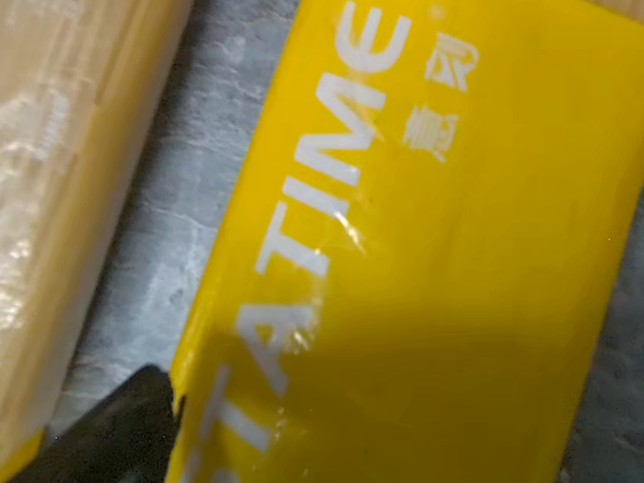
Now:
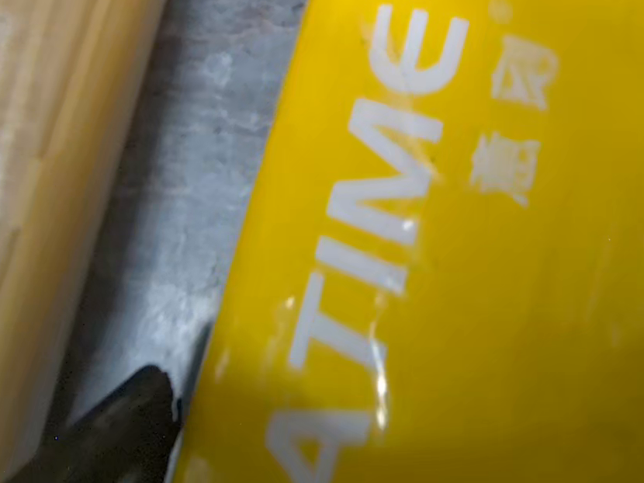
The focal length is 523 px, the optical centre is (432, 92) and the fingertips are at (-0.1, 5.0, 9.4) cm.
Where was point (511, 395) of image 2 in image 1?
[419, 305]
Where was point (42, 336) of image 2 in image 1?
[89, 238]
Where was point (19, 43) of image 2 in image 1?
[87, 18]
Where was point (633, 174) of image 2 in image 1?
[533, 148]
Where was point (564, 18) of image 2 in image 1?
[485, 22]
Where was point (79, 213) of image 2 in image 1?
[122, 150]
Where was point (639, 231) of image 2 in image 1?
[534, 191]
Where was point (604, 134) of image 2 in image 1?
[511, 114]
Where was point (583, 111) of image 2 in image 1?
[496, 95]
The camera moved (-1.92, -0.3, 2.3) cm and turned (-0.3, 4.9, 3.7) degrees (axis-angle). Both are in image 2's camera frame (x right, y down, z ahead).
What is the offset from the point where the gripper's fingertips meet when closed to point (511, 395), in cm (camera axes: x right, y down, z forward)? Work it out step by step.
Same point in image 1: (419, 305)
Lens distortion: small
Without the rotation = (419, 305) rotated by (0.3, -4.9, -3.7) degrees = (388, 305)
Shift in x = 388 - 511 = -123 px
Pixels from centre = 388 - 432 = -44 px
Depth = (focal length × move right - pixels from centre × move ahead) / shift = (523 × (-1.92) - (-44) × 2.3) / (-123) = (-1004.16 - (-101.2)) / (-123) = -902.96 / (-123) = 7.3 cm
Right of the camera ≈ 1.1 cm
Down from the camera ≈ 4.0 cm
From the fingertips = (right, down, depth) - fingertips = (1.1, 4.0, 7.3) - (-0.1, 5.0, 9.4) = (1.2, -1.0, -2.1) cm
Would closing now pinch that exact spot? no
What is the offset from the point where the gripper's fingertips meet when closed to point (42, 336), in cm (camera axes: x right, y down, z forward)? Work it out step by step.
Same point in image 1: (89, 238)
Lens distortion: small
Without the rotation = (89, 238) rotated by (0.3, -4.9, -3.7) degrees = (33, 269)
Shift in y = 269 - 336 = -67 px
Pixels from centre = 269 - 92 = 177 px
Depth = (focal length × move down - pixels from centre × move ahead) / shift = (523 × (-0.3) - 177 × 2.3) / (-67) = (-156.9 - 407.1) / (-67) = -564 / (-67) = 8.4 cm
Right of the camera ≈ -6.3 cm
Down from the camera ≈ 3.7 cm
From the fingertips = (right, down, depth) - fingertips = (-6.3, 3.7, 8.4) - (-0.1, 5.0, 9.4) = (-6.2, -1.3, -1.0) cm
Would closing now pinch that exact spot? no
